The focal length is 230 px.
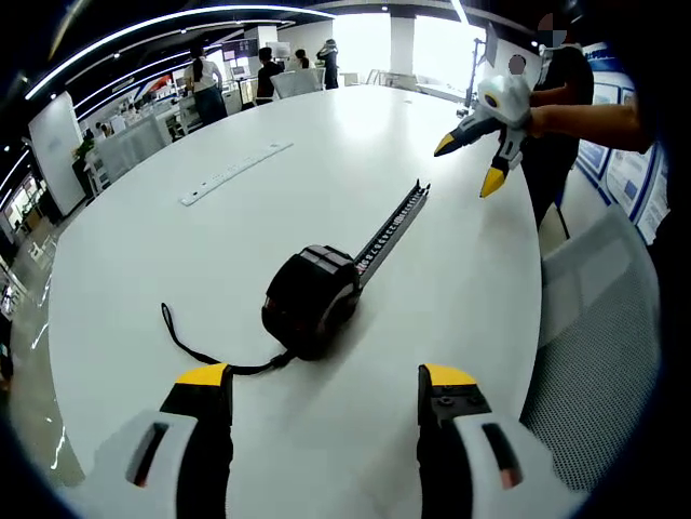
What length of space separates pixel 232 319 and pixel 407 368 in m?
0.177

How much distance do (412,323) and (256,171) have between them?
15.35 inches

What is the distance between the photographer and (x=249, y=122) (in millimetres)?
689

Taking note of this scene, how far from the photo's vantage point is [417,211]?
31.8 centimetres

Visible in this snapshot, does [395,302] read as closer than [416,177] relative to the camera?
Yes

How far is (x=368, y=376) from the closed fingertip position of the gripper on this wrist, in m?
0.080

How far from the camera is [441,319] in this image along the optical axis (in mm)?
213

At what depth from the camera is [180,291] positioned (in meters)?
0.232

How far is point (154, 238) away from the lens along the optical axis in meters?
0.294

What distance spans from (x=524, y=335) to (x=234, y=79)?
162.21 inches

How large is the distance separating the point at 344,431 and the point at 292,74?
1.774 metres

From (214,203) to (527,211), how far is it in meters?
0.615

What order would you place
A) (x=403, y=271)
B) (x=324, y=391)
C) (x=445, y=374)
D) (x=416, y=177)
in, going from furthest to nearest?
1. (x=416, y=177)
2. (x=403, y=271)
3. (x=324, y=391)
4. (x=445, y=374)

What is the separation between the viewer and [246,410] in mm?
157

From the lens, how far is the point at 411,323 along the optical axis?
211mm

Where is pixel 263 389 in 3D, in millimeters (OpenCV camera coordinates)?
(-62, 110, 171)

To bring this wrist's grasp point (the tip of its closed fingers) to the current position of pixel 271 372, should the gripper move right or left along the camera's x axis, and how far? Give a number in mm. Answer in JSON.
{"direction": "left", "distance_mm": 60}

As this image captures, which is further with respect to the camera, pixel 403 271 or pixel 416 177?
pixel 416 177

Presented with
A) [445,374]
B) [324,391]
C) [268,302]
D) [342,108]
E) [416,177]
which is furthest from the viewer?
[342,108]

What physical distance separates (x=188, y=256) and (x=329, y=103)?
95.4 centimetres

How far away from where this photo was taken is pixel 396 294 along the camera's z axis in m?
0.233

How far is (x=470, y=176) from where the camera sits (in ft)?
1.367

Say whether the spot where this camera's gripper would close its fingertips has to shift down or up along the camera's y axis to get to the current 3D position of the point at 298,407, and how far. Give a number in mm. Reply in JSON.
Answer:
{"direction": "down", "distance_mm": 61}

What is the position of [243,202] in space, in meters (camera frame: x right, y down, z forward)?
(-0.148, -0.098, 0.340)

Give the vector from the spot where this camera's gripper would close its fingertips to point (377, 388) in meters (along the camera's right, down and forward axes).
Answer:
(0.032, 0.048, 0.057)

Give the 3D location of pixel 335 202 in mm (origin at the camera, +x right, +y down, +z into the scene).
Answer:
(0, -91, 333)

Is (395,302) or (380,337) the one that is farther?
(395,302)
